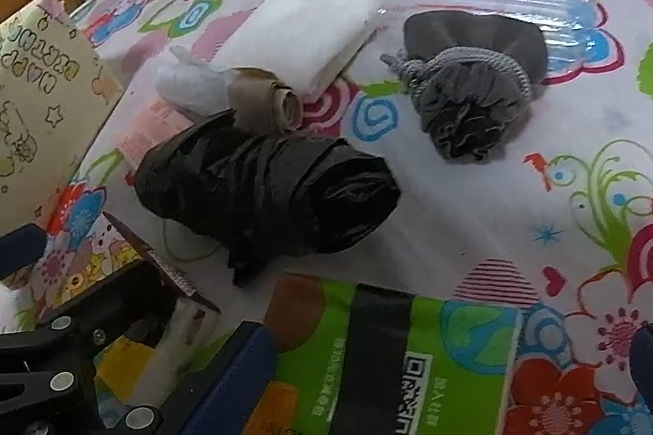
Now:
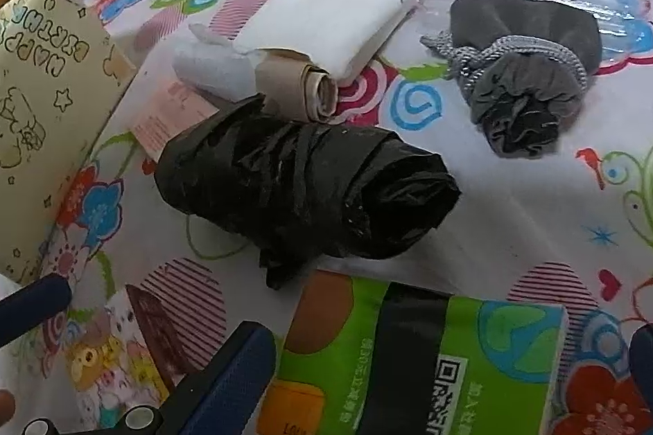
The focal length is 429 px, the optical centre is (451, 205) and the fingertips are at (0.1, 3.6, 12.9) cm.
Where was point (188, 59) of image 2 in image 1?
[169, 79]
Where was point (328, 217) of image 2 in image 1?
[281, 216]
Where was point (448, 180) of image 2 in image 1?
[389, 180]
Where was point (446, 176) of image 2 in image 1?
[387, 176]
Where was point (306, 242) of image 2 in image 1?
[269, 243]
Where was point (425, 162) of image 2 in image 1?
[368, 164]
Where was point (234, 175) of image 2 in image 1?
[202, 181]
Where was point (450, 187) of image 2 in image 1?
[390, 186]
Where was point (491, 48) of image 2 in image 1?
[435, 60]
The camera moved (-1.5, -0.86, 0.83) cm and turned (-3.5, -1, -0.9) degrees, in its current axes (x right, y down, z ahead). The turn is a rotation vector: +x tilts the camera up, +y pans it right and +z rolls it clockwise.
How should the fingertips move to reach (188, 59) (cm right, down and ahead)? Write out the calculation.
Same point in image 1: (169, 79)
Lens distortion: too large to triangulate
Estimated depth ≈ 17.4 cm
Right of the camera ≈ -13.0 cm
Down from the camera ≈ -7.2 cm
From the fingertips = (right, down, depth) - fingertips = (-13.0, -7.2, 17.4) - (0.1, 3.6, 12.9) = (-13.1, -10.8, 4.5) cm
Between the fingers? no
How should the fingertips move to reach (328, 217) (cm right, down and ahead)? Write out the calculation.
Same point in image 1: (281, 216)
Lens distortion: too large to triangulate
Estimated depth ≈ 11.3 cm
Right of the camera = (x - centre x) · depth / focal length = (328 - 451) · 11.3 / 429 = -3.2 cm
Down from the camera = (y - centre y) · depth / focal length = (217 - 205) · 11.3 / 429 = 0.3 cm
From the fingertips = (right, down, depth) - fingertips = (-3.2, 0.3, 11.3) - (0.1, 3.6, 12.9) = (-3.3, -3.3, -1.6) cm
Between the fingers? no
